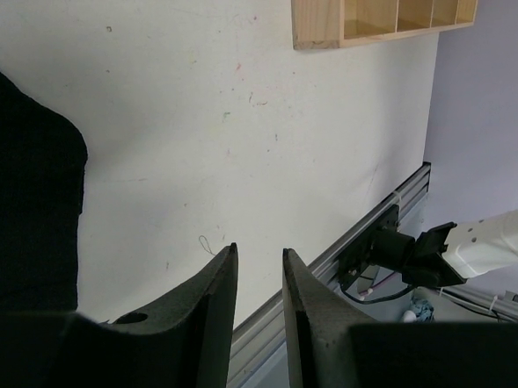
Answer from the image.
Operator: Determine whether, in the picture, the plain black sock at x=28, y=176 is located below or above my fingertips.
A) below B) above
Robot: B) above
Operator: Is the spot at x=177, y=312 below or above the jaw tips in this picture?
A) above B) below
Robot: B) below
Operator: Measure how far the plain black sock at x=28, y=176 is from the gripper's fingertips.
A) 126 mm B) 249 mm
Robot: A) 126 mm
